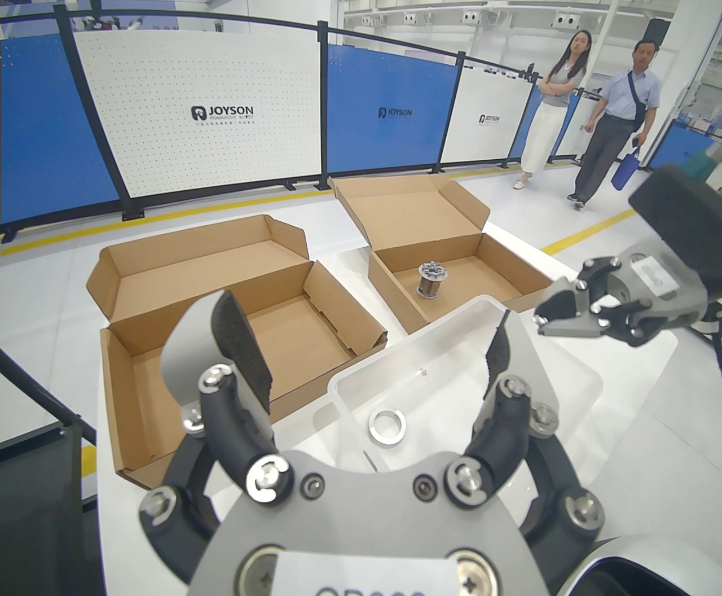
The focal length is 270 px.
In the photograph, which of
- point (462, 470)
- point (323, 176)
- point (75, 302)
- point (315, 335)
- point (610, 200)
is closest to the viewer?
point (462, 470)

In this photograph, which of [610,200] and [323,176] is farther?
[610,200]

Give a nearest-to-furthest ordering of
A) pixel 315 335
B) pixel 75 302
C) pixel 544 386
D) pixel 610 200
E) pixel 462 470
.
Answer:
pixel 462 470, pixel 544 386, pixel 315 335, pixel 75 302, pixel 610 200

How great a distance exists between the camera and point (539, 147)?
104.76 inches

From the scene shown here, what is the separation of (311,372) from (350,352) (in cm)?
7.0

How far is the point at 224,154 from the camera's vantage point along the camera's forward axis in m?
1.862

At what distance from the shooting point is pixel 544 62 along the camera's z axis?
3784mm

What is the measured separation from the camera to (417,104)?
214.2cm

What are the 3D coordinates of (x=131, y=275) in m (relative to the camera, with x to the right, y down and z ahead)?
(-0.444, -0.048, 0.503)

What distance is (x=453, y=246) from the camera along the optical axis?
636mm

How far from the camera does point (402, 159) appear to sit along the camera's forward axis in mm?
2405

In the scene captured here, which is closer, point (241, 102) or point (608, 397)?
point (608, 397)

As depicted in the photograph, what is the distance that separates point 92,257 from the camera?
1.445 meters

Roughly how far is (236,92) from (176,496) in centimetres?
222.2

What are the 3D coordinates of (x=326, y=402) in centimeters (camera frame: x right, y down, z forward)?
(-4.7, 14.3, 37.8)

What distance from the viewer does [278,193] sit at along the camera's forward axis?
2.200 metres

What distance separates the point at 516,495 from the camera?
30.2 centimetres

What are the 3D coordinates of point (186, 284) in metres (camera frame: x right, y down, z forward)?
(-0.322, -0.030, 0.491)

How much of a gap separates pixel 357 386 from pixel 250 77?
6.842ft

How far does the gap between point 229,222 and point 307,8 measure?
14.497 ft

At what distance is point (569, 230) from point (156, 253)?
2.740 metres

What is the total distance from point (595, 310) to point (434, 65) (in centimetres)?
259.7
